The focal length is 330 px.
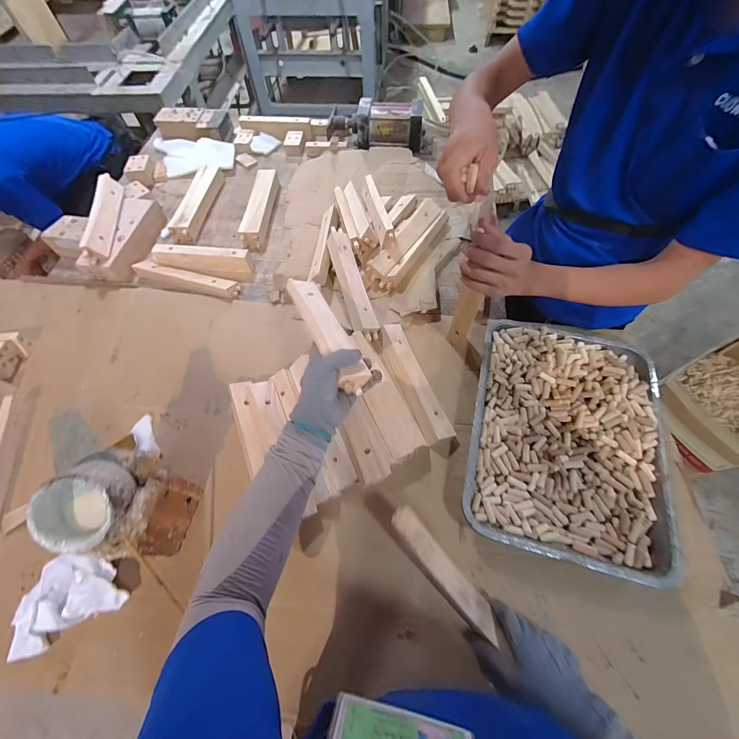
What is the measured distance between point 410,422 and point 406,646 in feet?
0.979

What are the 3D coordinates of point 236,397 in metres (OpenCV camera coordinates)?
(-0.237, 0.049, 0.592)

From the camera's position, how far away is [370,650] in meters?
0.435

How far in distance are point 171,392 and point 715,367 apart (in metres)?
1.767

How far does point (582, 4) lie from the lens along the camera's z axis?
469 millimetres

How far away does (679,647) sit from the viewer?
1.390 feet

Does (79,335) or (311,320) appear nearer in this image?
(311,320)

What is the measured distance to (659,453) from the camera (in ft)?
1.654

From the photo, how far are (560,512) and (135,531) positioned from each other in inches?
22.47

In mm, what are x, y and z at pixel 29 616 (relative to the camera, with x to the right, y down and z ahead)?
(-440, 321, 431)

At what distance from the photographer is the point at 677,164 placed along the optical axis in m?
0.459

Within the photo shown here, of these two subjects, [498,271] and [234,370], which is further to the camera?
[234,370]

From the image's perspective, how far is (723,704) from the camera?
0.397 metres

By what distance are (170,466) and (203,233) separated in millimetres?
584

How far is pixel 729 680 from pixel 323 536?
1.744 feet

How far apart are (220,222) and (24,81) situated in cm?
157.8

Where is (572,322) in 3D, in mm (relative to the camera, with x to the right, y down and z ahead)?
(407, -94, 667)

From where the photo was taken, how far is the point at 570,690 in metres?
0.353

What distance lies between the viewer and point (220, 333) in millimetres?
688

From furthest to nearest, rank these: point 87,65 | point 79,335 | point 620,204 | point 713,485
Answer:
point 87,65 → point 713,485 → point 79,335 → point 620,204

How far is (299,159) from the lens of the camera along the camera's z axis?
98.9cm

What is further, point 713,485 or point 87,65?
point 87,65

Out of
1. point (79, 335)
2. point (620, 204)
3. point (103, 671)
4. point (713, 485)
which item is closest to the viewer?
point (103, 671)
